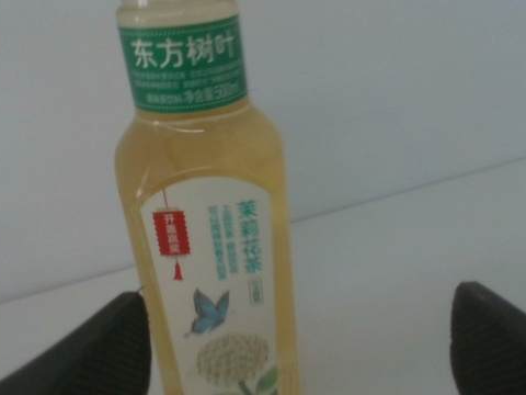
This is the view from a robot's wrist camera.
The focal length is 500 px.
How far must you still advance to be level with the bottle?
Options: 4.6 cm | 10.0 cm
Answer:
4.6 cm
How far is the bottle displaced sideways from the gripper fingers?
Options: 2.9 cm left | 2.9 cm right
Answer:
2.9 cm left
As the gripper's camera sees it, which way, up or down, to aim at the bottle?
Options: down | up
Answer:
up
